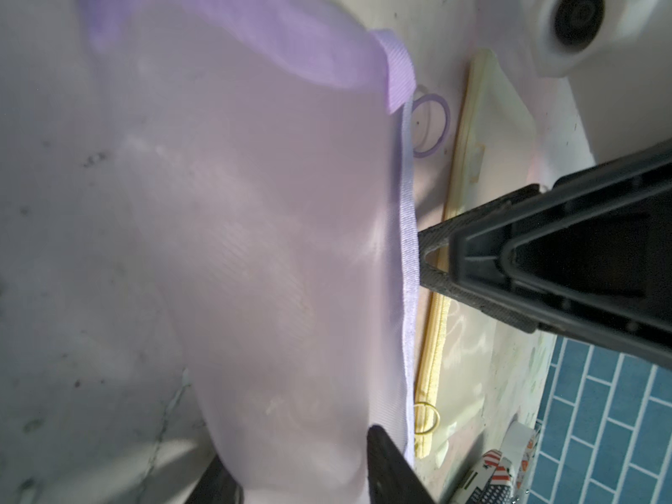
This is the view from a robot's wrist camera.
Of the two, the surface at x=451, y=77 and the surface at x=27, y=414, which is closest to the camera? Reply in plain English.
It looks like the surface at x=27, y=414 is nearer.

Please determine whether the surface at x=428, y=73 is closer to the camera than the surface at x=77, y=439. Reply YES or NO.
NO

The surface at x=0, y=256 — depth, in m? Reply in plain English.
Close to 0.047 m.

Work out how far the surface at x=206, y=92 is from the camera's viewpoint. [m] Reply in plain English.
The surface at x=206, y=92 sits about 0.065 m away.

